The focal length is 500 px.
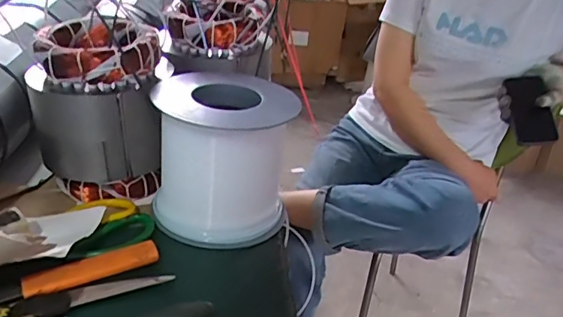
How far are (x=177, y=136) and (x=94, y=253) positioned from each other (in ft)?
0.455

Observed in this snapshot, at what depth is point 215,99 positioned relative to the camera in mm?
568

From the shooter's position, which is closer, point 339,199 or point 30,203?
point 30,203

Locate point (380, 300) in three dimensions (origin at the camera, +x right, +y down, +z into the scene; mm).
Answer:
(328, 470, 1671)

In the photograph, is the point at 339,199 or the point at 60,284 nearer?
the point at 60,284

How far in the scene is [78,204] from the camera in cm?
58.9

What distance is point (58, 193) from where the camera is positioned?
602mm

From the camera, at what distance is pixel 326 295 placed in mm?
1536

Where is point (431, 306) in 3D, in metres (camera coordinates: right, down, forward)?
(0.490, 0.485, 1.646)

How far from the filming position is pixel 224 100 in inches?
22.17

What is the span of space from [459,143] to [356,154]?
0.796 ft

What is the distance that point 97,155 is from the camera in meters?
0.557

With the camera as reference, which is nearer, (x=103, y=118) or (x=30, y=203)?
(x=103, y=118)

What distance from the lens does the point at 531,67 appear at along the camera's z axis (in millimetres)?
942

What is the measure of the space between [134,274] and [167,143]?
0.134 m

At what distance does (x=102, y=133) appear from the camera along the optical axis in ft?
1.777

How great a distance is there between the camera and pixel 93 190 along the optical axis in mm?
589

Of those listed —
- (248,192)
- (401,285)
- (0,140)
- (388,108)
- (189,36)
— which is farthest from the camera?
(401,285)

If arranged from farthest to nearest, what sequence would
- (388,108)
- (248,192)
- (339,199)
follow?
(388,108) > (339,199) > (248,192)

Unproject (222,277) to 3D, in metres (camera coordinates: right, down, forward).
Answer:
(-0.056, 0.112, 0.476)

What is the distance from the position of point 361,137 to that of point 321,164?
143 mm

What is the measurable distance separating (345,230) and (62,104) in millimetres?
512

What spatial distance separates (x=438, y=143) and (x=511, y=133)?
0.902 ft
